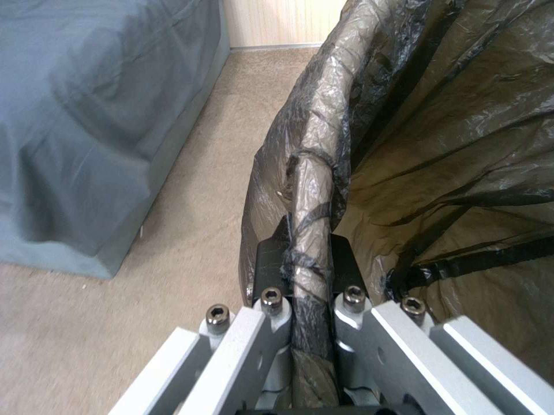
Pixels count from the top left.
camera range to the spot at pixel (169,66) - 62 cm
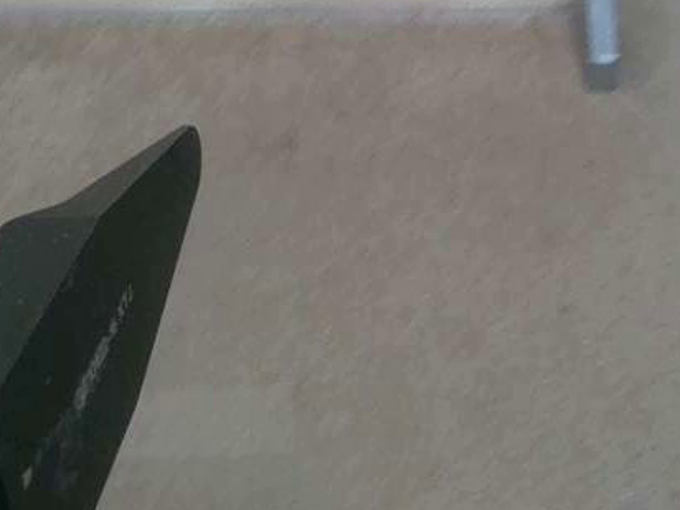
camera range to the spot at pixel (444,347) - 61 cm
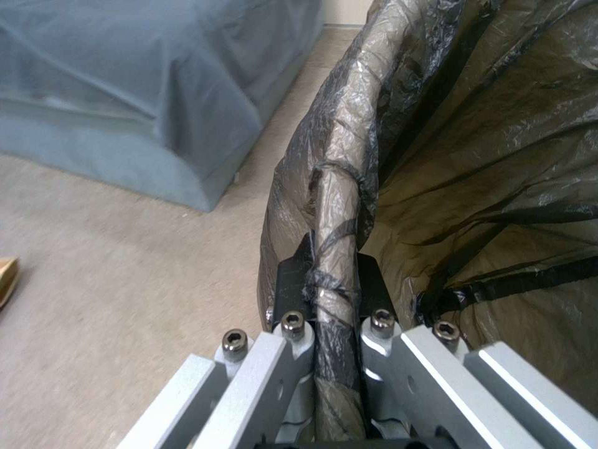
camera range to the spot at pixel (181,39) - 47 cm
